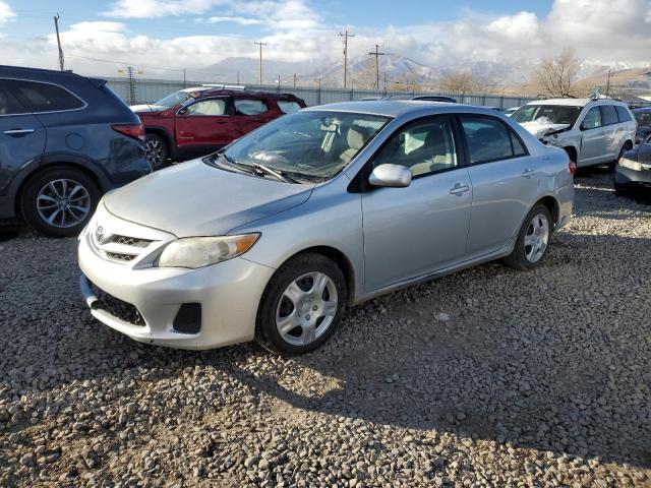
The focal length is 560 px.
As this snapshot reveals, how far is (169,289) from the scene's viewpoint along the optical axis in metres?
3.13

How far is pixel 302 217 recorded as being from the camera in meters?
3.45

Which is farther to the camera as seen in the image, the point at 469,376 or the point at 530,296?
the point at 530,296

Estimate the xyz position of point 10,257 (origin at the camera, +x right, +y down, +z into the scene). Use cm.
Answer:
(-295, 13, 529)

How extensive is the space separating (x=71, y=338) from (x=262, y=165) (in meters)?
1.77

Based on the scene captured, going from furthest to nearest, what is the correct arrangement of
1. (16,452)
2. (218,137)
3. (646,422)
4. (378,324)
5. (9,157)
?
(218,137), (9,157), (378,324), (646,422), (16,452)

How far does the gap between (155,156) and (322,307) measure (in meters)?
8.66

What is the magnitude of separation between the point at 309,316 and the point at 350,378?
47cm

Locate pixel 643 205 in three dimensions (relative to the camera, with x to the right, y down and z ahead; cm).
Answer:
(515, -62, 915)

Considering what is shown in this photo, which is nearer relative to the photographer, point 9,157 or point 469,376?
point 469,376

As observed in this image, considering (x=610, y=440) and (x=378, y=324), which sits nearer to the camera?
(x=610, y=440)

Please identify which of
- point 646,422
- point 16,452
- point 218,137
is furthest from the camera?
point 218,137

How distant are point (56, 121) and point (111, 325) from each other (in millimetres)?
3349

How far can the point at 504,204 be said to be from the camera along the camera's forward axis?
488 cm

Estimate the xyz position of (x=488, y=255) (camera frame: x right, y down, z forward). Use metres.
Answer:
(1.43, 0.10, 4.95)

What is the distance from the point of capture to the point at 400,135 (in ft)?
13.7

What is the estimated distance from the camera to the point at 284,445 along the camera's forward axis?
9.14 feet

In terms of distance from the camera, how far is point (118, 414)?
298 centimetres

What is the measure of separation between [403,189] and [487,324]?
1250mm

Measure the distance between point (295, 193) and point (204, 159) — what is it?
4.55 ft

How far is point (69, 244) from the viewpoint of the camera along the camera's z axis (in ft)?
18.7

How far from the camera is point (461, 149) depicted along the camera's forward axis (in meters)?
4.59

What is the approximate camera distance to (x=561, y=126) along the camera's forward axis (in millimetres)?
11258
